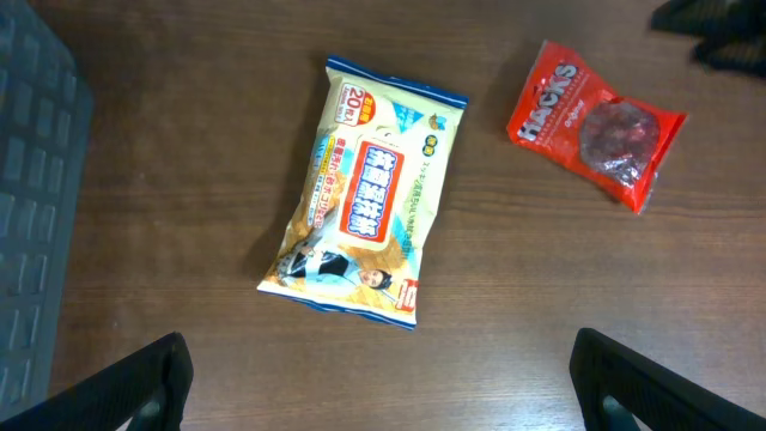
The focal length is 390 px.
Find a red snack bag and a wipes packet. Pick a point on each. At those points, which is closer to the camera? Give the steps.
Red snack bag: pixel (605, 133), depth ≈ 37.6 cm
Wipes packet: pixel (347, 265), depth ≈ 32.2 cm
Comparison: 32.2 < 37.6
Closer: wipes packet
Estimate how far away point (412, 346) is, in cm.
35.6
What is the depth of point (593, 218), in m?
0.40
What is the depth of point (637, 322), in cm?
38.9
